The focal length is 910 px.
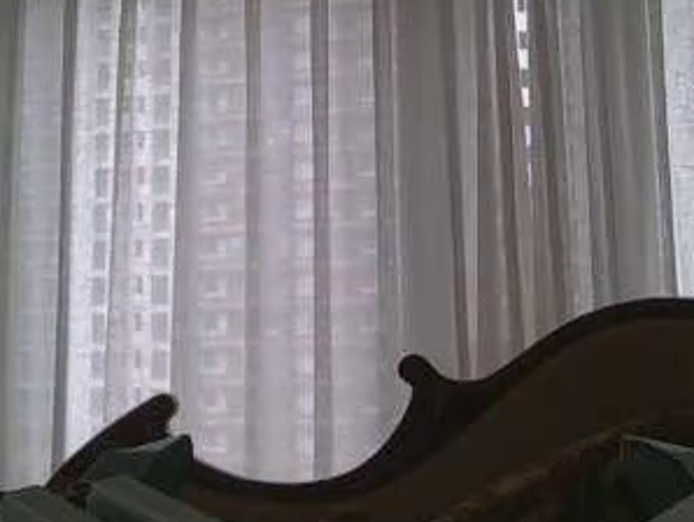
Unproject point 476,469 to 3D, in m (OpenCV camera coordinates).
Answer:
(0.251, 0.402, 1.766)

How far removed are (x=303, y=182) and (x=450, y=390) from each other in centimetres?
91.3

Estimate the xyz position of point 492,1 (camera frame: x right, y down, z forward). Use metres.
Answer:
(0.408, -0.725, 2.522)

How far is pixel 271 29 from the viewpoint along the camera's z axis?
2615 millimetres

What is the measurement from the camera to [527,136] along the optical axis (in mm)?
2467

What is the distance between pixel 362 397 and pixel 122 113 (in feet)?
3.537

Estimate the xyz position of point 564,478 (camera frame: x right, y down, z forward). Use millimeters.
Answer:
(369, 368, 1541)

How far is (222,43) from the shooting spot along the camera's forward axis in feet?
8.647

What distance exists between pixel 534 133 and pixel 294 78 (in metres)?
0.691

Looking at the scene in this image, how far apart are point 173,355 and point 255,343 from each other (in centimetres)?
23.6

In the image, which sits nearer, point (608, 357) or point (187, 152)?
point (608, 357)

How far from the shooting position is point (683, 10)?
244.1 centimetres

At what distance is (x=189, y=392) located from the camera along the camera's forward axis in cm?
252.4

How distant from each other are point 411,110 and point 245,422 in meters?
0.970

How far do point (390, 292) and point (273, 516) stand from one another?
0.835 m

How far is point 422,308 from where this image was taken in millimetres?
2456

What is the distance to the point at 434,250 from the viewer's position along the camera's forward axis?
247.0 centimetres

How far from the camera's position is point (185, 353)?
2.552 meters

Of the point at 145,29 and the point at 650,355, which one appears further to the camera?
the point at 145,29

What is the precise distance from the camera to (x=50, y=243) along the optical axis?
2.663 metres

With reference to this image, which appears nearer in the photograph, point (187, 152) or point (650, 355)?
point (650, 355)
